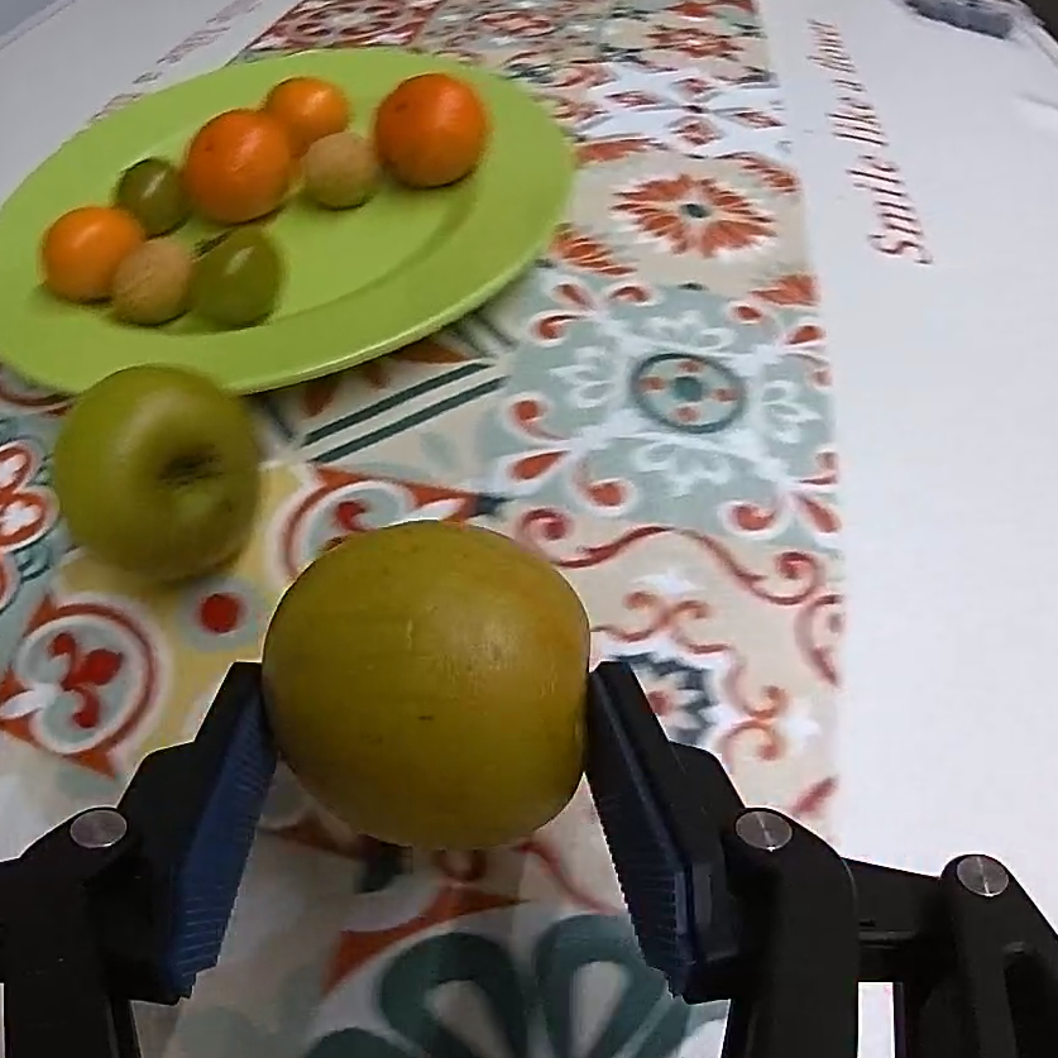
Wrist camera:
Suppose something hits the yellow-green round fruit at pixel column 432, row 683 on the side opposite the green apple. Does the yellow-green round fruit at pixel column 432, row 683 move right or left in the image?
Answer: left
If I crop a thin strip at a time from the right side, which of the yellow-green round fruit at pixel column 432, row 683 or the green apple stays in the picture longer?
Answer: the green apple
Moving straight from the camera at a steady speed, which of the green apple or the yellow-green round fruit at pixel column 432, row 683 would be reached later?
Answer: the green apple
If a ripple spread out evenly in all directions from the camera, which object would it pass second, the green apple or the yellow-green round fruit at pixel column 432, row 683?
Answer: the green apple
